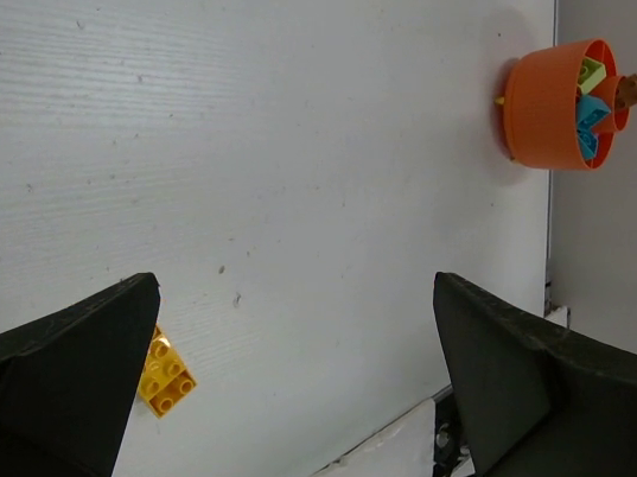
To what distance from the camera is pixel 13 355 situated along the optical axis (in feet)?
0.267

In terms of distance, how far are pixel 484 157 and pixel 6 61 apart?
0.491 m

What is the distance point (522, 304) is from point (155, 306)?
0.642m

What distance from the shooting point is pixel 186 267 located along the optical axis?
0.312 metres

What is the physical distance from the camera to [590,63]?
0.494 meters

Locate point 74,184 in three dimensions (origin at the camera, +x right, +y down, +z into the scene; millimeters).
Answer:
(-139, -31, 259)

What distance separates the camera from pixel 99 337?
0.110 metres

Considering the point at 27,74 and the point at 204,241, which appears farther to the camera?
the point at 204,241

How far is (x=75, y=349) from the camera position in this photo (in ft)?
0.326

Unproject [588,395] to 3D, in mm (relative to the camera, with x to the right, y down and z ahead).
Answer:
(39, 23, 68)

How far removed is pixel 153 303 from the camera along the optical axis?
0.149 meters

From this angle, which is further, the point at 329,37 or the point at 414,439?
the point at 414,439

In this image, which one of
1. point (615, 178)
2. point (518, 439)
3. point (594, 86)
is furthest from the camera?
point (615, 178)

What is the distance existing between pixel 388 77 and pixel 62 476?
16.00 inches

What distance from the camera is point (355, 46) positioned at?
1.300 feet

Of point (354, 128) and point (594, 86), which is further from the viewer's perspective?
point (594, 86)

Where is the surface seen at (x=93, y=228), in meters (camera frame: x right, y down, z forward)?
(-0.132, -0.006, 0.268)

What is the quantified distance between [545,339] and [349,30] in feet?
1.179

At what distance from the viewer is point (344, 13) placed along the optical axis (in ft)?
1.258

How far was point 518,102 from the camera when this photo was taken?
0.538 meters

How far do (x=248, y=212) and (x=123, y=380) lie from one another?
0.225m

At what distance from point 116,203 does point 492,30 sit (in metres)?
0.481

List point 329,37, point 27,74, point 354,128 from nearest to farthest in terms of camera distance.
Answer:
point 27,74 → point 329,37 → point 354,128
